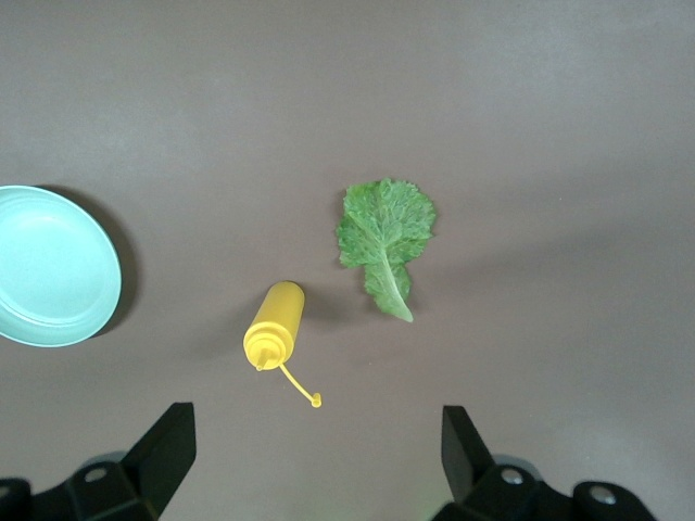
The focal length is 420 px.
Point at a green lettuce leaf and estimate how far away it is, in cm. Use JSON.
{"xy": [384, 233], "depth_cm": 49.1}
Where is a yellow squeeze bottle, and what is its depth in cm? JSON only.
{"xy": [272, 327], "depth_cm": 39.6}
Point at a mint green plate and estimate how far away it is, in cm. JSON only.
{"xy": [50, 267], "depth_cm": 51.3}
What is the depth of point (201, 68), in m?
0.462
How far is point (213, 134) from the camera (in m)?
0.481
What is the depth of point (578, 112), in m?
0.481
